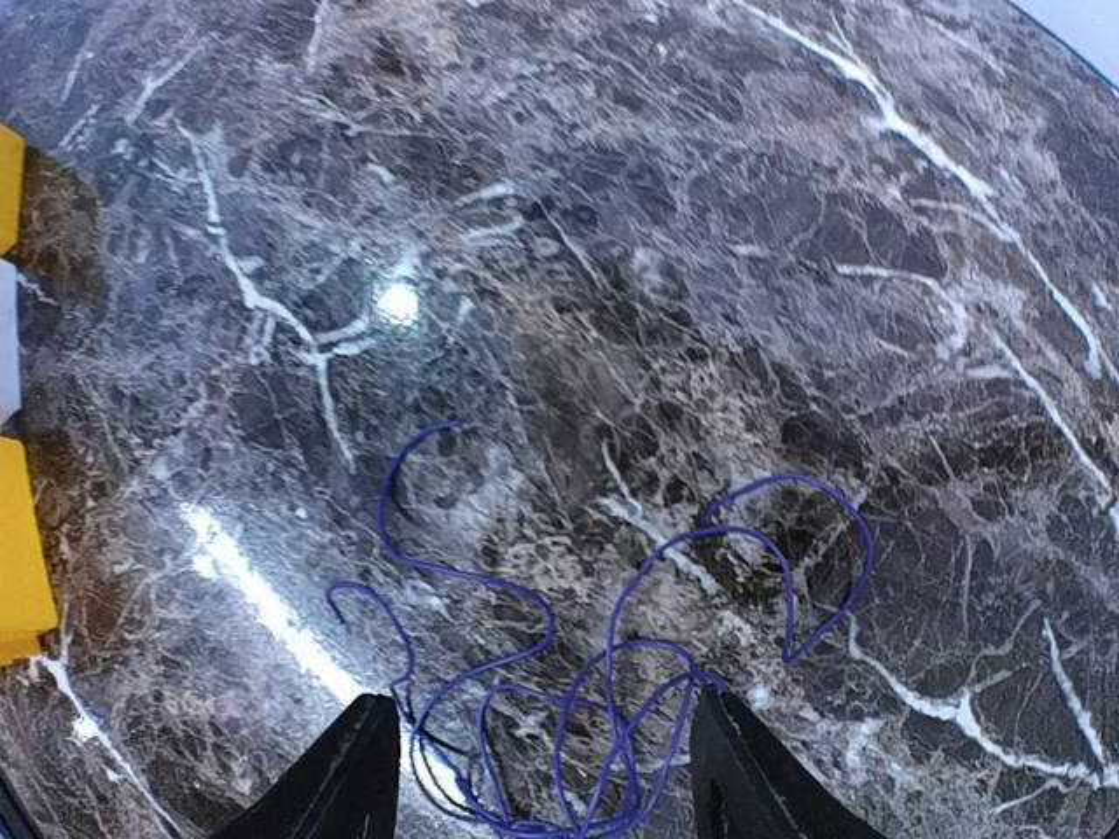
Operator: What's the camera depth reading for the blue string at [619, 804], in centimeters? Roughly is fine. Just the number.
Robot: 17
